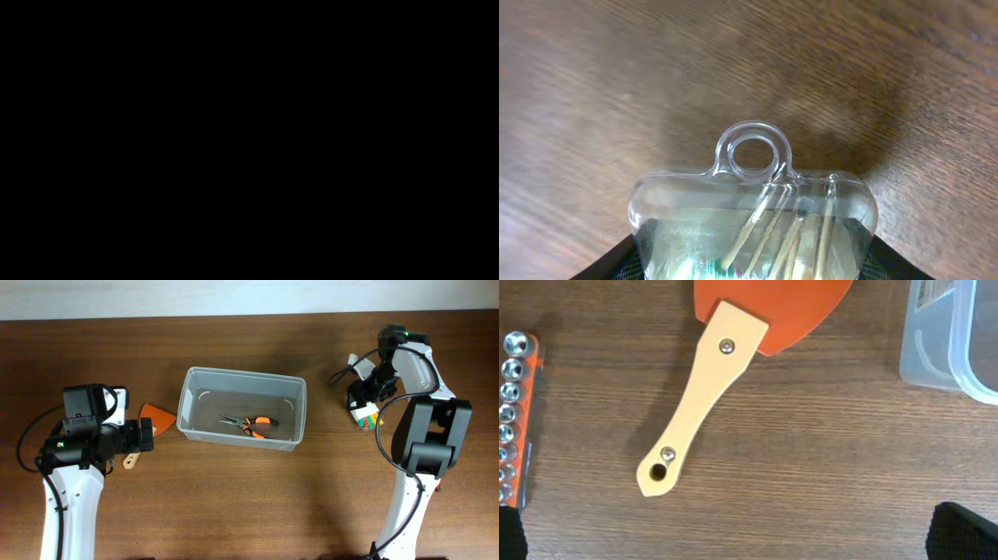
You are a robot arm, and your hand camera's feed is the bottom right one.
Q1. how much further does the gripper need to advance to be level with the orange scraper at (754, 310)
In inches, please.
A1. Roughly 7.4 inches

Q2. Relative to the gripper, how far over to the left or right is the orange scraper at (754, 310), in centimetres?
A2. Right: 1.6 centimetres

